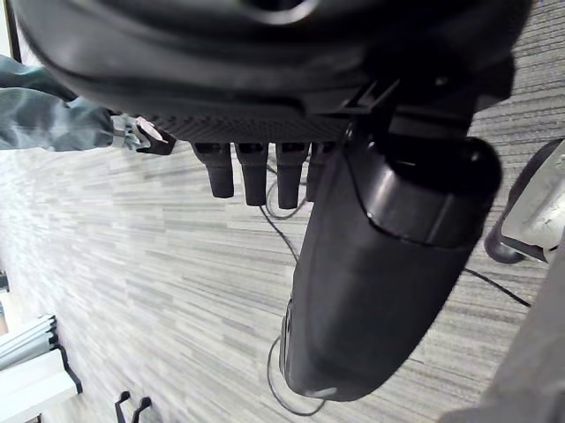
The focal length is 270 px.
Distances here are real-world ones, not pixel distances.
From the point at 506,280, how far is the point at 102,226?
1.901 metres

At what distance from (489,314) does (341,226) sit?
0.568 metres

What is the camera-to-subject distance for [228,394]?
1065 millimetres

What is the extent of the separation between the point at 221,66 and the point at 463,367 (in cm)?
66.5

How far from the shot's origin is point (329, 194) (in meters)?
0.068

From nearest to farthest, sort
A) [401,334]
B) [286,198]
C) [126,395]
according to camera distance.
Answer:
1. [401,334]
2. [286,198]
3. [126,395]

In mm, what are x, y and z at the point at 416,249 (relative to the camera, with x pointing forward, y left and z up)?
(57, -26, -5)

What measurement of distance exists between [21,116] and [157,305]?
0.952 meters

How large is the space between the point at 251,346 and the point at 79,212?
1.707 m

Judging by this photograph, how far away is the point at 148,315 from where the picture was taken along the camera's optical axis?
1.422 m

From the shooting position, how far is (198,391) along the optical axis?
1.219 m

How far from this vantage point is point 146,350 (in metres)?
1.512

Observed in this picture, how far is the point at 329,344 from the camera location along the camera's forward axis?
7.9cm

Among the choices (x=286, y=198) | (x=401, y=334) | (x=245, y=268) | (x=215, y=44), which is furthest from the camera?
(x=245, y=268)

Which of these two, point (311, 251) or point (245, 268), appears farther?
point (245, 268)

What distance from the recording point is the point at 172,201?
107.7cm

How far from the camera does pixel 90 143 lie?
80.4 centimetres

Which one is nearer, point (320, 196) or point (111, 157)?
point (320, 196)

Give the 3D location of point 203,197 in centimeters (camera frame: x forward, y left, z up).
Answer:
(94.9, 31.9, 9.4)

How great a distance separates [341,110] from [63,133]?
37.19 inches

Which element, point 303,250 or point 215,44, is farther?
point 303,250

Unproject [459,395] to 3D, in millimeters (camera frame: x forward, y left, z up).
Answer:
(536, -333, -342)

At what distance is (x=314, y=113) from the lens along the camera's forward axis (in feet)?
0.201
